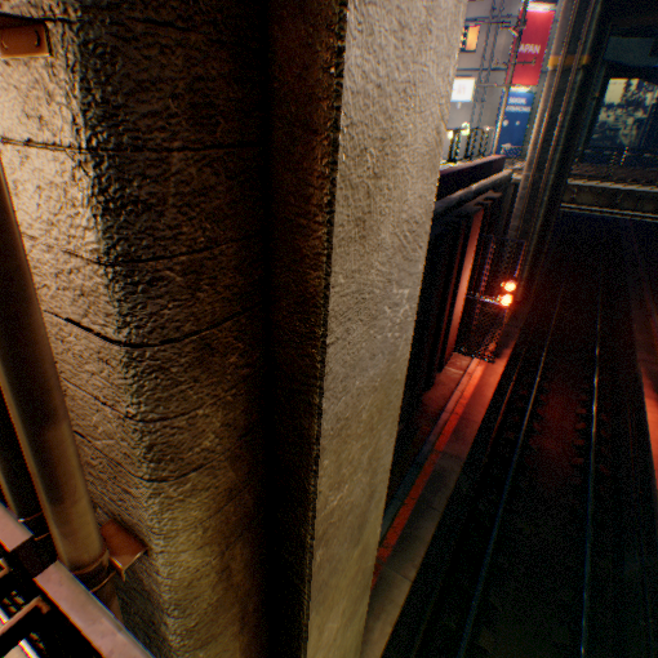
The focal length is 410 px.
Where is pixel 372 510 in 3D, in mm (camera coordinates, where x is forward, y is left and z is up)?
(4177, -413, -1776)

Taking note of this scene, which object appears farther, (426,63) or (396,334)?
(396,334)

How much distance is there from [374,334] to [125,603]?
9.01 ft

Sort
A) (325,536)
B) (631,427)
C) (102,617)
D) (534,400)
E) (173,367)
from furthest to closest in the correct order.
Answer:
(534,400) > (631,427) > (325,536) > (173,367) > (102,617)

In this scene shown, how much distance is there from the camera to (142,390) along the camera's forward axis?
6.08 feet

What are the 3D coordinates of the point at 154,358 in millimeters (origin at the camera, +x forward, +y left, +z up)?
(1795, 778, -126)

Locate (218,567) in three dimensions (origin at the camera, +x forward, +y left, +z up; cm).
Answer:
(268, 71, -152)

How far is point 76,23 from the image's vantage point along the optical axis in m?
1.21

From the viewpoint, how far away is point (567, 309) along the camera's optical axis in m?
25.3

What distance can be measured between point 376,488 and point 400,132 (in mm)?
3173

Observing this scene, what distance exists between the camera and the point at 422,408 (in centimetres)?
1401

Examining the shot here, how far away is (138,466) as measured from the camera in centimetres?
210

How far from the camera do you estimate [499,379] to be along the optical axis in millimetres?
16831

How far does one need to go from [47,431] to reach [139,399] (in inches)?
15.1

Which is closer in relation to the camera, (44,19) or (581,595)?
(44,19)

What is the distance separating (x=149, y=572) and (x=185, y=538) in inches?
19.1

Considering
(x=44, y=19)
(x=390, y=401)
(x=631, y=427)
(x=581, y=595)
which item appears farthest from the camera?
(x=631, y=427)

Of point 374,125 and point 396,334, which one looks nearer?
point 374,125

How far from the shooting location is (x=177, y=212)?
1.60 meters

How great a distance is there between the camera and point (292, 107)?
177 centimetres

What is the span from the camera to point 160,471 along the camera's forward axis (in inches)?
82.4

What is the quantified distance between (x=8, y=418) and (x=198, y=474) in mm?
1014

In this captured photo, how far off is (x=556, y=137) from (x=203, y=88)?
21255 mm
